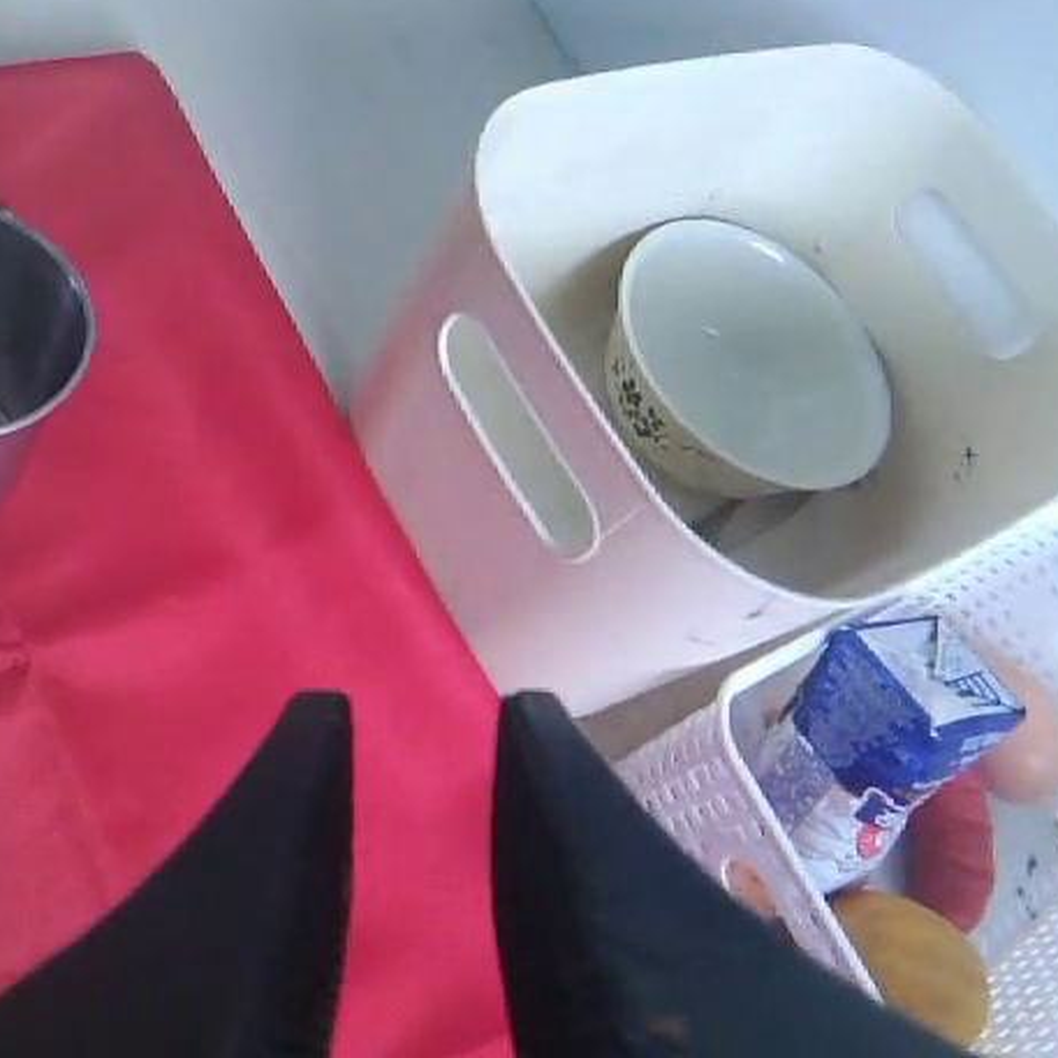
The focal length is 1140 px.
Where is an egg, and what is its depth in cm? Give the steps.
Pixel: (1033, 762)
Endpoints: (1025, 804), (1028, 672)
Apparent span = √((1028 − 1025)² + (804 − 672)²) = 132 px
True span ≈ 5.1 cm
Depth = focal length × true span / apparent span = 1140 × 5.1 / 132 = 44.0 cm
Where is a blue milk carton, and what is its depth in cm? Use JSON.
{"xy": [899, 709], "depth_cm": 33.5}
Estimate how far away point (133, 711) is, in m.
0.346
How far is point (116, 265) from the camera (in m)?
0.416
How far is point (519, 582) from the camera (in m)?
0.349
